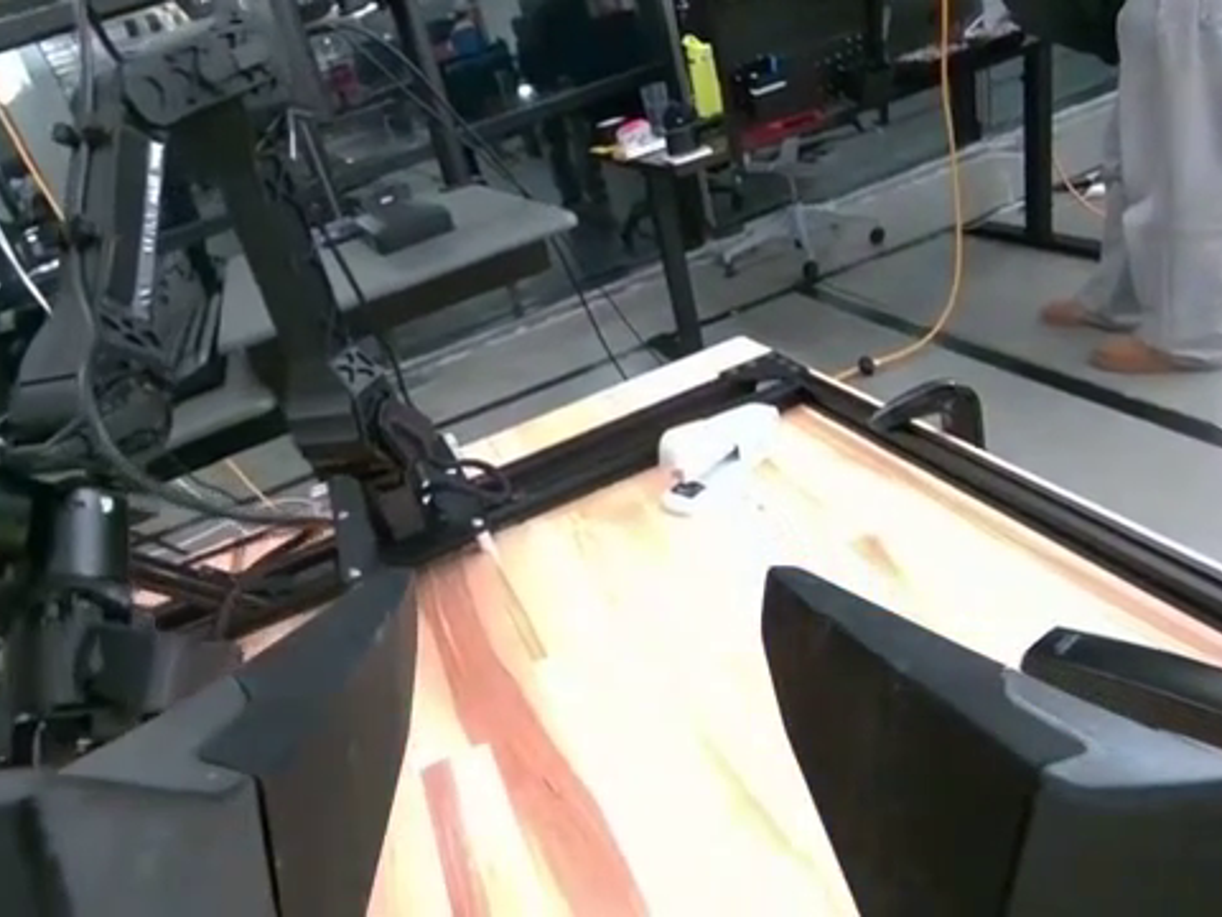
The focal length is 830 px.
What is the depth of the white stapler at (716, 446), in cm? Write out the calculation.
True size: about 6.3 cm
Edges: (708, 419), (732, 495)
Apparent size = sqrt((732 - 708)^2 + (495 - 419)^2) = 80 px
Depth = focal length * true size / apparent size = 830 * 6.3 / 80 = 65.4 cm
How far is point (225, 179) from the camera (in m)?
0.534
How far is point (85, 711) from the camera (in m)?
0.343
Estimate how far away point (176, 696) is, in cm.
36.7
